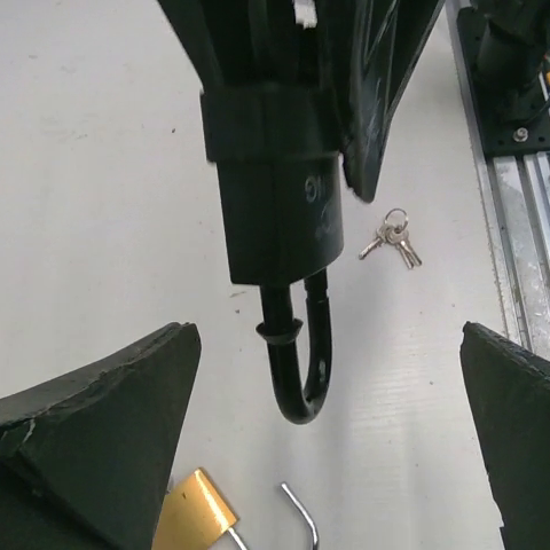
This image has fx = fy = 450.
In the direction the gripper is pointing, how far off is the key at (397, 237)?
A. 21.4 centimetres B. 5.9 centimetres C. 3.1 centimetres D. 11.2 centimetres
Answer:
A
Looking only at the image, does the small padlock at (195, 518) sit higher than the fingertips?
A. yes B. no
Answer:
B
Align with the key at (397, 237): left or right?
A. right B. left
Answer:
A
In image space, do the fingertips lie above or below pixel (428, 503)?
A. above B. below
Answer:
A
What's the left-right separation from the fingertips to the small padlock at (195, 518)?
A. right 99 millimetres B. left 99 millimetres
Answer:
B
